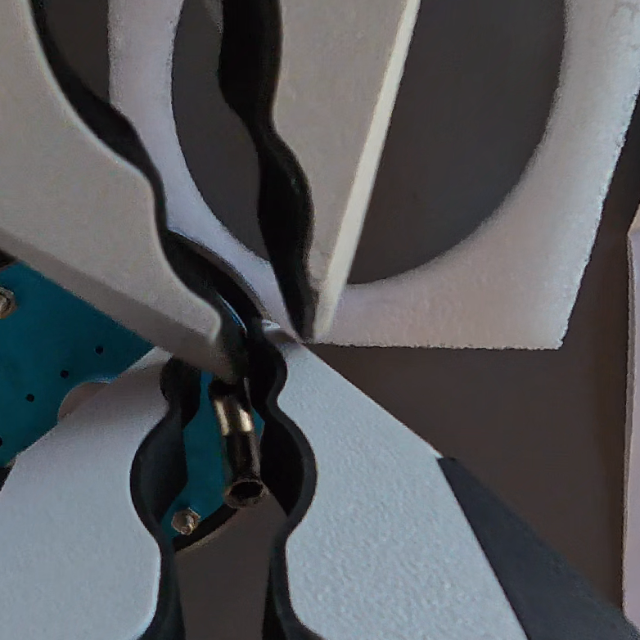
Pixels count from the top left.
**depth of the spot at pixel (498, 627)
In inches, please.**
2.8

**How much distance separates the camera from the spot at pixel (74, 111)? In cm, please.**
7.4

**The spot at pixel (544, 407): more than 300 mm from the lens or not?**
No.

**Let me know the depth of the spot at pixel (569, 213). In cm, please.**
17.1

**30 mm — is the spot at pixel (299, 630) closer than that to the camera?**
No.

